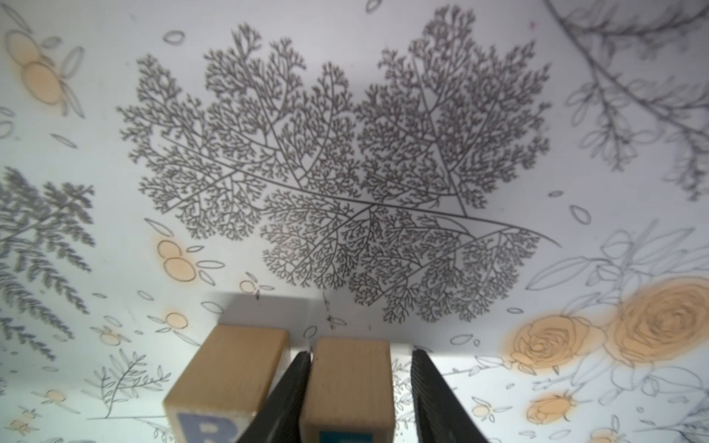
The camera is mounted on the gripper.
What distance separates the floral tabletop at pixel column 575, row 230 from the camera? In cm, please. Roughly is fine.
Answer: Roughly 8 cm from the viewpoint.
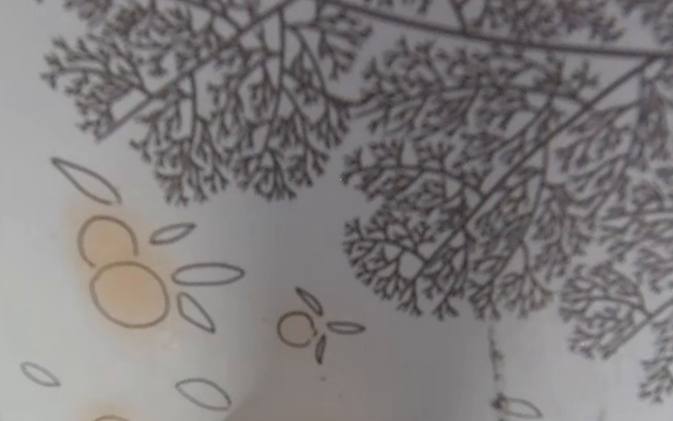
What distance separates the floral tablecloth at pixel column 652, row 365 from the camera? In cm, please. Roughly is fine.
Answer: Roughly 8 cm from the viewpoint.
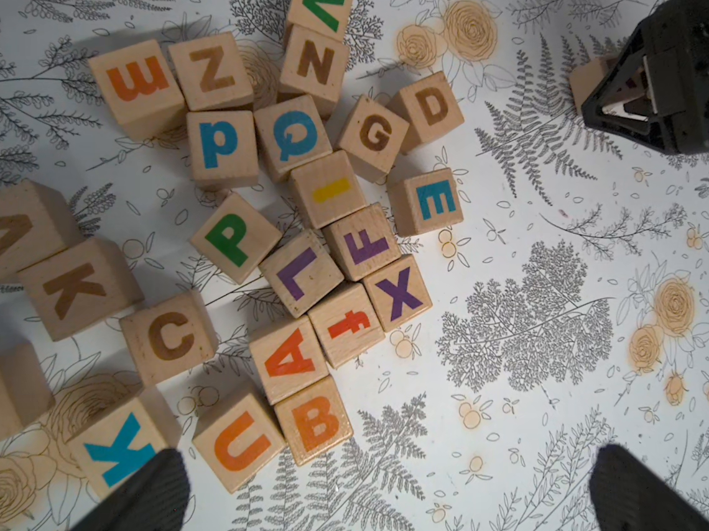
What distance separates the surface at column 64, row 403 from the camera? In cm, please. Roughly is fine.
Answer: Roughly 21 cm from the viewpoint.
